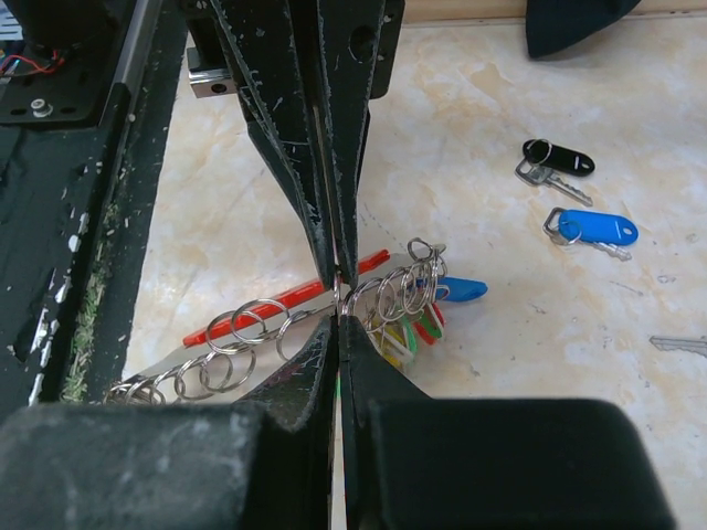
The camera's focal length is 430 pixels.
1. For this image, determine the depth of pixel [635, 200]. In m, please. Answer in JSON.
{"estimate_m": 0.280}
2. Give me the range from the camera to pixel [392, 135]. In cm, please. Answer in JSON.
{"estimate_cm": 30.8}
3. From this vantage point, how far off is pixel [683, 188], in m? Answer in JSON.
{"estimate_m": 0.284}
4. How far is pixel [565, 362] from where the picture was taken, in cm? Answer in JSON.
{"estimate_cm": 23.0}
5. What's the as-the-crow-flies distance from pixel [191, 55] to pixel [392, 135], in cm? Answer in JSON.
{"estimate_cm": 16.8}
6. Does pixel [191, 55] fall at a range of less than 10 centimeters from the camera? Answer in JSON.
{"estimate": false}
